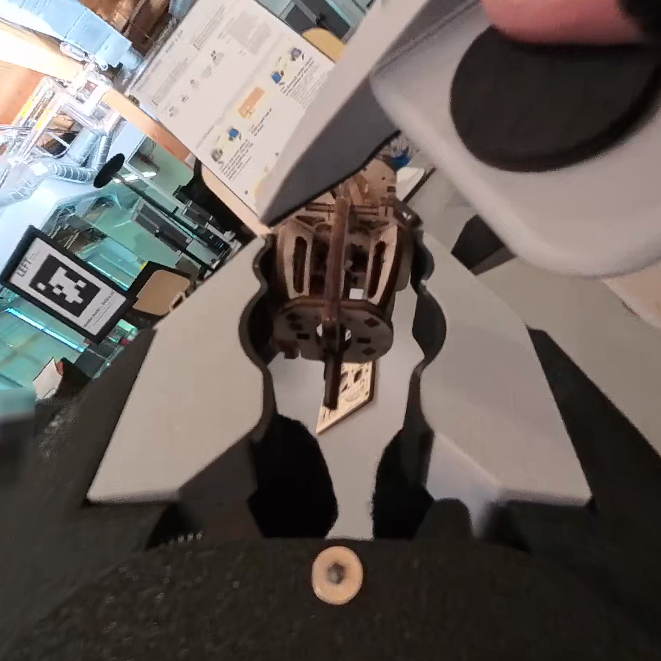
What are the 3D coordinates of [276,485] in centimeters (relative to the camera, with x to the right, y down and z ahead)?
(-3.7, 10.8, 32.0)

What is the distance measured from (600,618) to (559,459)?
23 millimetres

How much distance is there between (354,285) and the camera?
123 millimetres

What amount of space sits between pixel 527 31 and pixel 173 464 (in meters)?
0.08

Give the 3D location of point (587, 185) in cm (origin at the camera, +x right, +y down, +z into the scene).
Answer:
(3.2, -1.8, 5.0)

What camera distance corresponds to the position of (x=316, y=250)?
0.12 m

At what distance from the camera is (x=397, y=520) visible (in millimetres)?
317

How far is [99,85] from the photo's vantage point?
13.698ft

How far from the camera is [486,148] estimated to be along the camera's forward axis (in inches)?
2.18

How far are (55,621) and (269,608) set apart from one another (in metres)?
0.02

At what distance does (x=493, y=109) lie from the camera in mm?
55

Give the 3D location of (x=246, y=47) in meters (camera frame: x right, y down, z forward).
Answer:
(-0.150, -0.516, 0.712)

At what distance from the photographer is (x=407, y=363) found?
1.397ft

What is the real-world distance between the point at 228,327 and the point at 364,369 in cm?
38.8

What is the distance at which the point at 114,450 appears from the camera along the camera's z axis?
0.07 meters

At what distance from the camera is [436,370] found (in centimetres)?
8.4
